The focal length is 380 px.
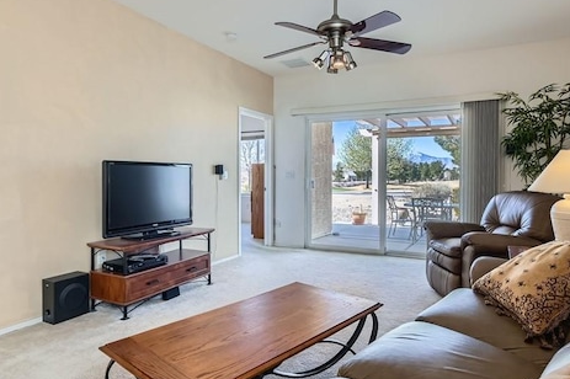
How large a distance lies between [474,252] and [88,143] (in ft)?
11.1

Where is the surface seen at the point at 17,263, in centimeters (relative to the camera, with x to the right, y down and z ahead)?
(-197, 55, 292)

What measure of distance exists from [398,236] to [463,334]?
393 cm

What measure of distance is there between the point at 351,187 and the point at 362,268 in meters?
1.53

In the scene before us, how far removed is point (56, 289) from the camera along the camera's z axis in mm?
2940

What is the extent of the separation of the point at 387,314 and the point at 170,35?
3.60m

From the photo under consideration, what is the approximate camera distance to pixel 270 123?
606 centimetres

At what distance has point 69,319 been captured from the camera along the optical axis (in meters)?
3.03

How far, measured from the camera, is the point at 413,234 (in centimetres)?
527

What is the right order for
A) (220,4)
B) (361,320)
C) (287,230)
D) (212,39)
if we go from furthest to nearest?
(287,230) → (212,39) → (220,4) → (361,320)

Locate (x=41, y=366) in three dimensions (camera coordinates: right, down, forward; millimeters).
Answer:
(-1421, 1033, 2308)

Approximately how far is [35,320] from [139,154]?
1.67 meters

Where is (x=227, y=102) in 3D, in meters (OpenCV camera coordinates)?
(-0.76, -1.16, 5.04)

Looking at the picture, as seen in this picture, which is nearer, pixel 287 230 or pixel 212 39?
pixel 212 39

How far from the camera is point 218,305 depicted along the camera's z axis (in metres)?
3.34

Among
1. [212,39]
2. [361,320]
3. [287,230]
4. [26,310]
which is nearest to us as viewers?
[361,320]

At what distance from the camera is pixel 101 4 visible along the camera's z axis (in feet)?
11.3

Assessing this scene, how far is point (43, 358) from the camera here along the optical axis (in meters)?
2.40

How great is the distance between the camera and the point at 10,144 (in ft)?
9.38

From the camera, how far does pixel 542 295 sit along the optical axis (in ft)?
4.82

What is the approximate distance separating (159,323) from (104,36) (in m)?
2.56

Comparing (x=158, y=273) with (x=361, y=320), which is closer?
(x=361, y=320)

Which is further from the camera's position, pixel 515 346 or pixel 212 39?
pixel 212 39
